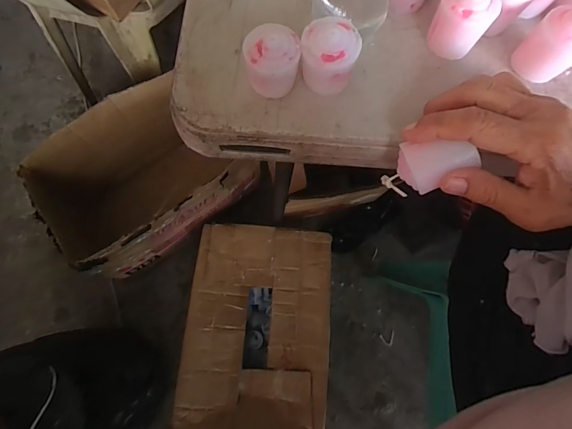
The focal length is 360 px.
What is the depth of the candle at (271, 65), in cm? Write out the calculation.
Edges: (271, 22), (271, 98)
Actual size ≈ 5.3 cm
Apparent size = 98 − 22 = 76 px
Distance from the camera = focal length × actual size ÷ apparent size = 360 × 5.3 ÷ 76 = 25.1 cm
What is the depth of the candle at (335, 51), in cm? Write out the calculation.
Edges: (331, 16), (331, 94)
Actual size ≈ 5.5 cm
Apparent size = 94 − 16 = 78 px
Distance from the camera = focal length × actual size ÷ apparent size = 360 × 5.5 ÷ 78 = 25.4 cm
